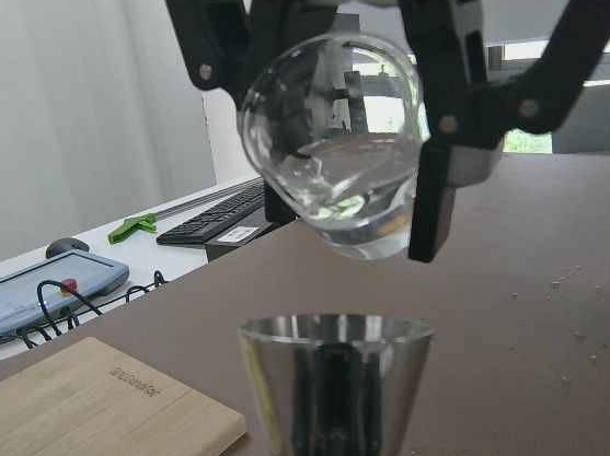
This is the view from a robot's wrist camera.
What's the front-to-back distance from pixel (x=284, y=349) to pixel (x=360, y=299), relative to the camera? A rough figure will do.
Roughly 50 cm farther from the camera.
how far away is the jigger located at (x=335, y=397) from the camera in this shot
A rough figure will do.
Depth: 10 cm.
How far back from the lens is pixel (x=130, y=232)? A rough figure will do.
125 cm.
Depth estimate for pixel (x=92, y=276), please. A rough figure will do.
I'd estimate 93 cm.
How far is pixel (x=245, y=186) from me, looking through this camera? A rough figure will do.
Roughly 156 cm.
